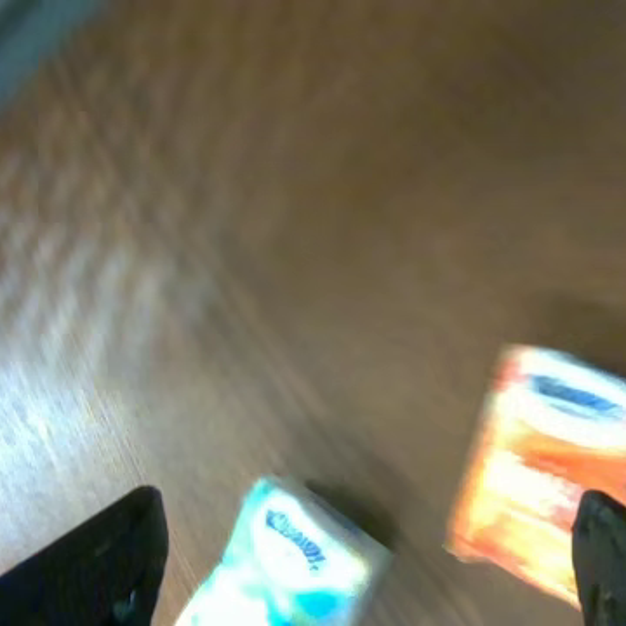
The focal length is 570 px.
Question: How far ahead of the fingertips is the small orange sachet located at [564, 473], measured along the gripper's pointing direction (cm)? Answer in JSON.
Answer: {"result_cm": 6.5}

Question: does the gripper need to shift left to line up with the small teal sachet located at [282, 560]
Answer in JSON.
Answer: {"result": true}

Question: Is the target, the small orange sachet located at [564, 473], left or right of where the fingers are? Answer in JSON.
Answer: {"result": "right"}

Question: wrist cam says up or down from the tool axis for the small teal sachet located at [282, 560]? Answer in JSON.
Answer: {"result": "down"}

